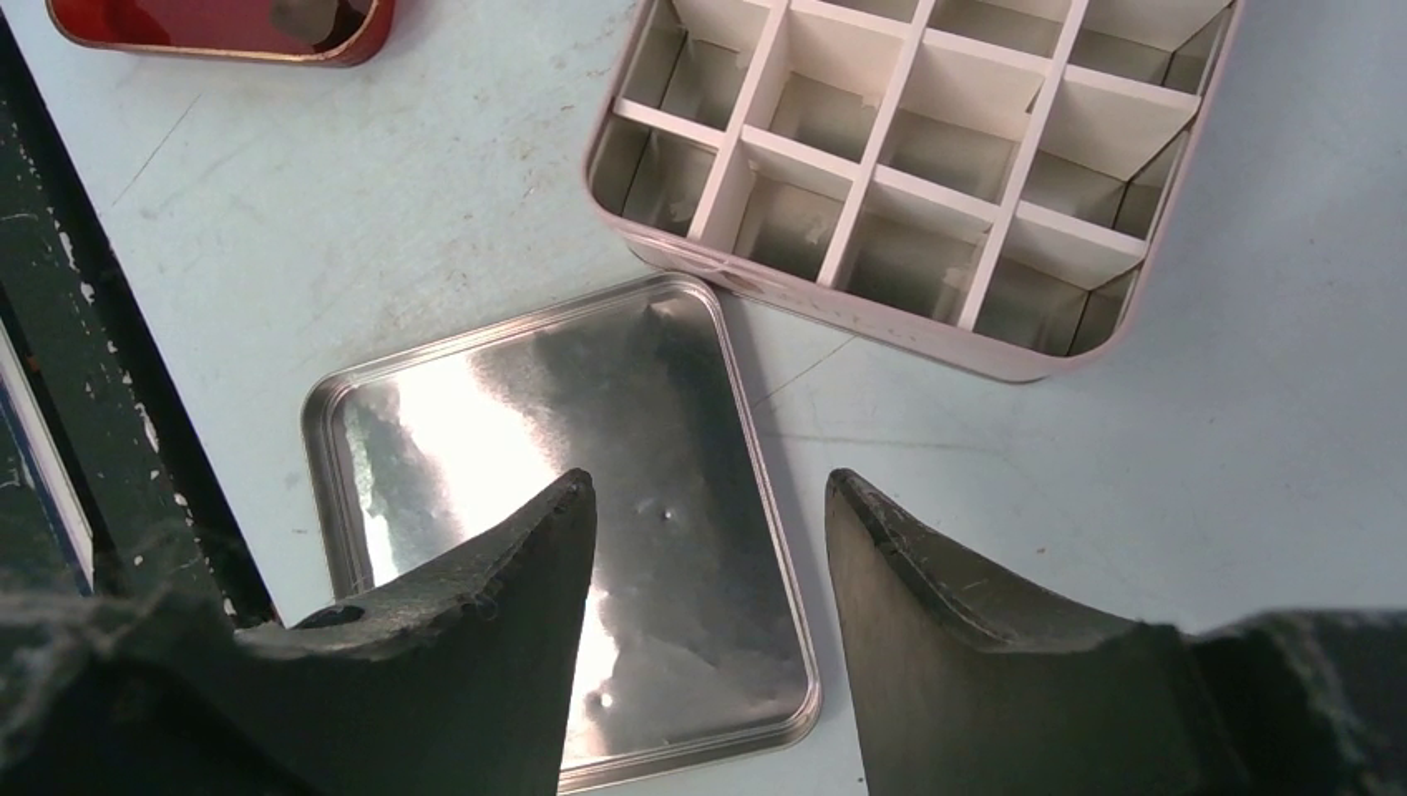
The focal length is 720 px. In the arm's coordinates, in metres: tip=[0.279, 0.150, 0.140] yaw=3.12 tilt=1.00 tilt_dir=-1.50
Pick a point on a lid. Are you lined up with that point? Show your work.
Lid: at (593, 388)
Going straight down, the gripper lands at: (762, 479)
Error right in the image ≈ -0.069 m
Error up in the image ≈ 0.039 m
Image right, in the arm's axes = (cos(yaw), sin(yaw)) = (cos(3.12), sin(3.12)) = (-1.000, 0.022)
Image up, in the arm's axes = (-sin(yaw), cos(yaw)) = (-0.022, -1.000)
Move = error right · image right + error up · image up = -0.069 · (-1.000, 0.022) + 0.039 · (-0.022, -1.000) = (0.068, -0.041) m
Target = tip + move = (0.279, 0.150) + (0.068, -0.041) = (0.347, 0.109) m
Distance to move = √(0.068² + (-0.041)²) = 0.079 m
Lined up (within 0.02 m)? 0.079 ≥ 0.02, so no
